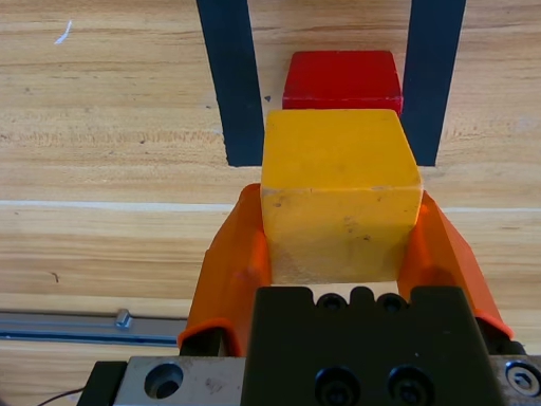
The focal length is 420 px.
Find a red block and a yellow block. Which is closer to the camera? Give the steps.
Red block: pixel (325, 79), depth ≈ 14.7 cm
Yellow block: pixel (341, 188), depth ≈ 10.5 cm
Comparison: 10.5 < 14.7
Closer: yellow block
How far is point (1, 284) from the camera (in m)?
0.290
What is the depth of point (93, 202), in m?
0.231
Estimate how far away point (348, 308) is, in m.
0.078
